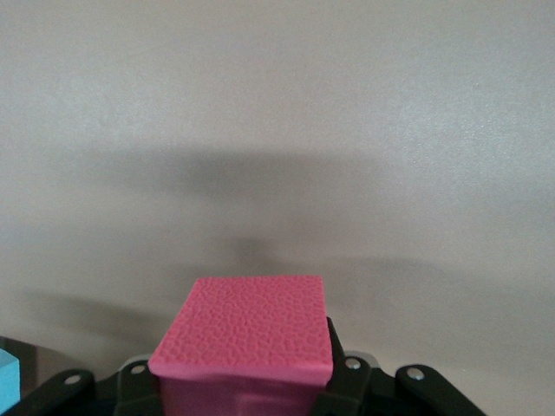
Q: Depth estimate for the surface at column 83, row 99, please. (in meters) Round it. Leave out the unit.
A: 0.26
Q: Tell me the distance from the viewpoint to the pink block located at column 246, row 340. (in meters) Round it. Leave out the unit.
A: 0.11
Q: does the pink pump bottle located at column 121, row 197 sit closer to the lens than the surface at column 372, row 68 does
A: Pink pump bottle not found.
